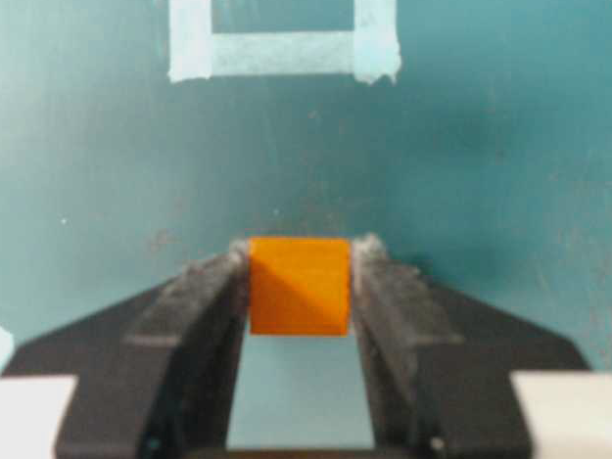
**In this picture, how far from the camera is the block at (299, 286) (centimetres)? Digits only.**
15.3

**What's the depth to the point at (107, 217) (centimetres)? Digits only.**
18.5

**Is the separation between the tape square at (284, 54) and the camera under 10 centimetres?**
no

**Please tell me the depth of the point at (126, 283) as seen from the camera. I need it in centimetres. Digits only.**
18.5

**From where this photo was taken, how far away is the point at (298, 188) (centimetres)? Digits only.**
18.5

